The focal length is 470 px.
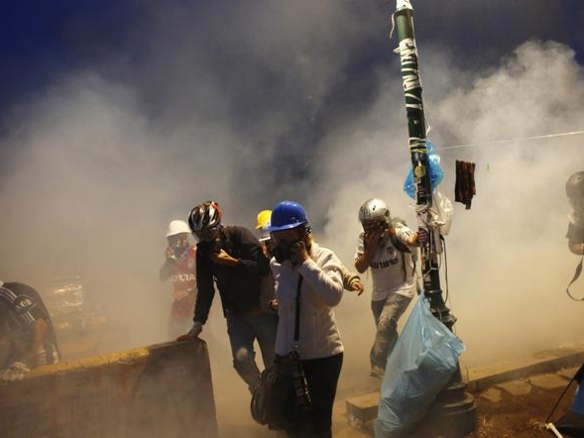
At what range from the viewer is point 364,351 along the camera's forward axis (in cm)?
673

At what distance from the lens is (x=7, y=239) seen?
33.0 feet

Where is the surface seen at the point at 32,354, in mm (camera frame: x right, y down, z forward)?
(-2018, 1054, 3768)

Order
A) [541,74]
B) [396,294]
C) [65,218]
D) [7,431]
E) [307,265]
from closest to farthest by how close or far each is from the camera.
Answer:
[307,265], [7,431], [396,294], [541,74], [65,218]

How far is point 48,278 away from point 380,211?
21.4ft

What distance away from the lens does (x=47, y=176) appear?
10334 mm

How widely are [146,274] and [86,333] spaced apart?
3163mm

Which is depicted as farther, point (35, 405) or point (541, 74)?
point (541, 74)

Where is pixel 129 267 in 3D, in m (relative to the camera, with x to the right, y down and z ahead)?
(-3.61, 1.07, 10.68)

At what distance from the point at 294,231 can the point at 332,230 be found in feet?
22.7

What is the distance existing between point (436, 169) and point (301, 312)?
1.96m

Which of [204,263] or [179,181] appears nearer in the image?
[204,263]

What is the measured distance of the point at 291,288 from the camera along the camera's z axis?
2.59m

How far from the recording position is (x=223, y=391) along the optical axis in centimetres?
583

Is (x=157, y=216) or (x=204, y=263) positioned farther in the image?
(x=157, y=216)

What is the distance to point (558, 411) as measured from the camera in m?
3.64

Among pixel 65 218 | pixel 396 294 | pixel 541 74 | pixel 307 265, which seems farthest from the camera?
pixel 65 218

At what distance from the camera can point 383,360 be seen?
14.6ft

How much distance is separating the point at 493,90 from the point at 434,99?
1.20 metres

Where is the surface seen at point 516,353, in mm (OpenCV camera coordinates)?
(2705, 1621, 5556)

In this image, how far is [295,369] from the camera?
2533 mm

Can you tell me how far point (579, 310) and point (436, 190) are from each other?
4.53 metres

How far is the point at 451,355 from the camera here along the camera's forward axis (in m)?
3.33
